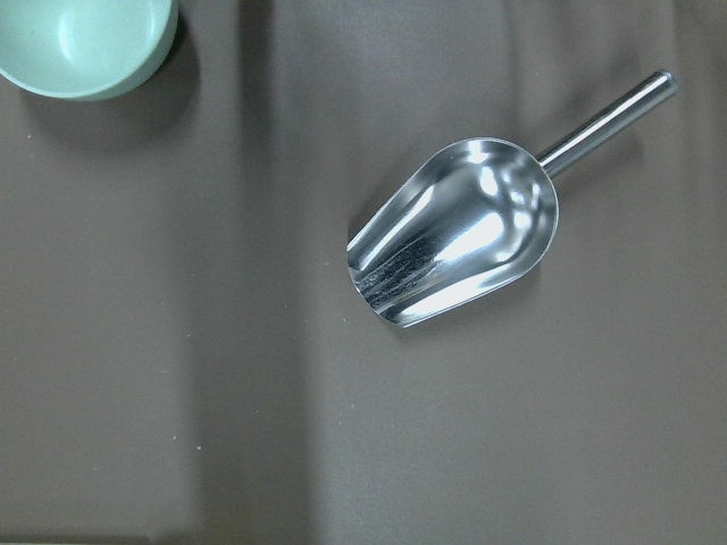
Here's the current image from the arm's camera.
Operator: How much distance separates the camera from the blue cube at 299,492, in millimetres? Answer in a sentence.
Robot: I can't tell, because I don't see any blue cube.
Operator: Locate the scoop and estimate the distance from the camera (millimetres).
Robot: 460,234, 360 millimetres
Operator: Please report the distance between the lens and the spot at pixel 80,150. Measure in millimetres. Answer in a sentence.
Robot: Its depth is about 387 millimetres.
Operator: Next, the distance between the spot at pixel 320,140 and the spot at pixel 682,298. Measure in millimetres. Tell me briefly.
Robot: 282 millimetres or so.
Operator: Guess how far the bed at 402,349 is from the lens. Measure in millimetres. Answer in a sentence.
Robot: I'd need a view that shows the bed, and this one doesn't.
